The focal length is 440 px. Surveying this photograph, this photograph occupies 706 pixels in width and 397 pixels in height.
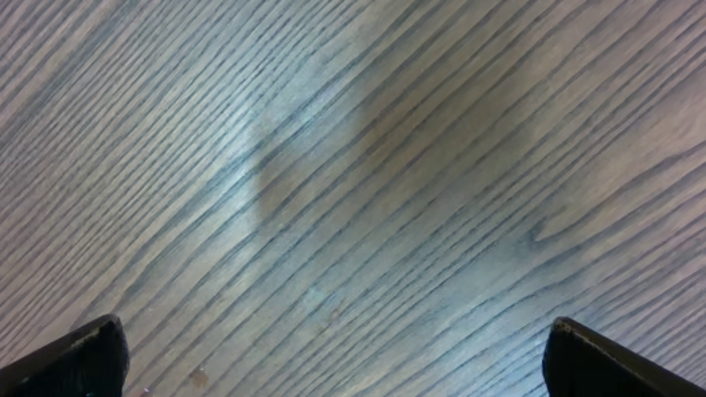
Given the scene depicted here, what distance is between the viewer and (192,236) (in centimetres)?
20.8

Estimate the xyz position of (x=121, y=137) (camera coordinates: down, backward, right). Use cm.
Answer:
(-2.8, -19.7, -10.8)

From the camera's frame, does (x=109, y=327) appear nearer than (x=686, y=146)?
Yes

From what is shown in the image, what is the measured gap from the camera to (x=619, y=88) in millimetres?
192

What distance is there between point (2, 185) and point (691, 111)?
0.320 metres

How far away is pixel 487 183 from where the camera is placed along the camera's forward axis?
0.201 m

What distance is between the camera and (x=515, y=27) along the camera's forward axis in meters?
0.186

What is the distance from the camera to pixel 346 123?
0.195 m

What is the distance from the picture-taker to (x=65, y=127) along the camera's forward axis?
0.642 feet

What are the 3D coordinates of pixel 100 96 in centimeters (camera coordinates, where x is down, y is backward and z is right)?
(-4.7, -19.2, -11.6)

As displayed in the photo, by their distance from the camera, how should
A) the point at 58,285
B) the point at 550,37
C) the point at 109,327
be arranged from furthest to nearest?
the point at 58,285 → the point at 550,37 → the point at 109,327

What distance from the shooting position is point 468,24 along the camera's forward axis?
0.609 ft

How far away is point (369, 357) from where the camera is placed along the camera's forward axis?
22.2 centimetres

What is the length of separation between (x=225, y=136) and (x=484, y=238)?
129 mm

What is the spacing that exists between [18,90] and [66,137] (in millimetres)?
30

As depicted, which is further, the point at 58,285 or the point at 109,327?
the point at 58,285

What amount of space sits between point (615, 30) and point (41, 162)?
0.873 ft

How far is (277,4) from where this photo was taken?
184 millimetres

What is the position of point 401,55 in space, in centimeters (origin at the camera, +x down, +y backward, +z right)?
(-6.2, -18.8, 2.1)

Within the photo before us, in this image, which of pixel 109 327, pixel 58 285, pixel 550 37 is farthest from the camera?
pixel 58 285

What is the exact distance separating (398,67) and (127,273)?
16.4cm

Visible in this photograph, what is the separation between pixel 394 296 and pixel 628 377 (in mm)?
145
